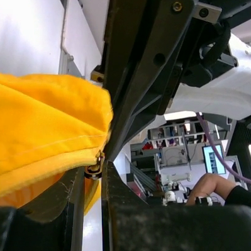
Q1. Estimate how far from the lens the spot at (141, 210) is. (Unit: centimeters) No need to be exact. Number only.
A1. 3

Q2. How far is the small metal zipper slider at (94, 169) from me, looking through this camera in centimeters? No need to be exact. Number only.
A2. 14

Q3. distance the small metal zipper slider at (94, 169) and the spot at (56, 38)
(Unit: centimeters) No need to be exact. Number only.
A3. 37

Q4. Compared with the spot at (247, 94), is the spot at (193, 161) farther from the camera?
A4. yes

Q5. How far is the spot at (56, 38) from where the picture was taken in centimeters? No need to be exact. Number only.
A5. 45

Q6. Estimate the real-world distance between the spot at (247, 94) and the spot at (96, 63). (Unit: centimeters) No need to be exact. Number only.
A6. 40

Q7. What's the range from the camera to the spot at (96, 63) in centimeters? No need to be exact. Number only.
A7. 68

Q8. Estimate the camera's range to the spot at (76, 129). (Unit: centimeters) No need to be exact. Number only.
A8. 14

